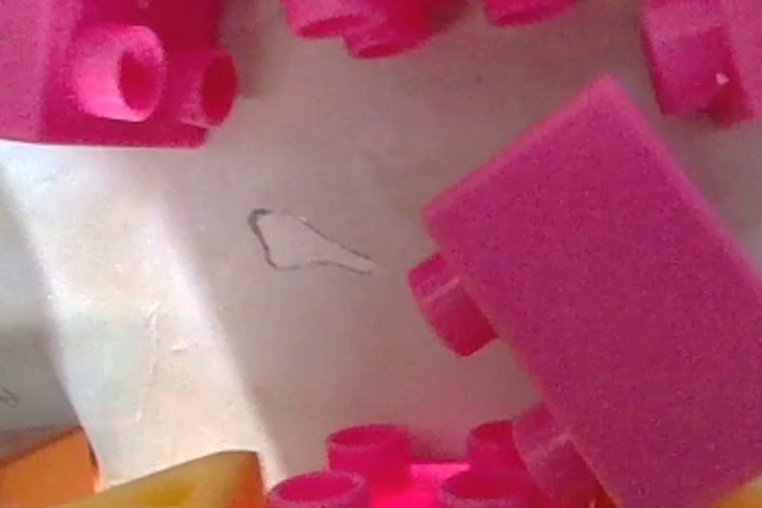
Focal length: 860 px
Which side of the magenta brick seen at x=678, y=381 is the inner side, facing the orange lego seen at x=42, y=467, in the image, right or left?
A) right
B) left
=> B)
Seen from the camera, does reaching the magenta brick seen at x=678, y=381 from its right put the hand between the orange lego seen at x=42, y=467 and the magenta brick seen at x=678, y=381?
A) no
B) yes
=> A)
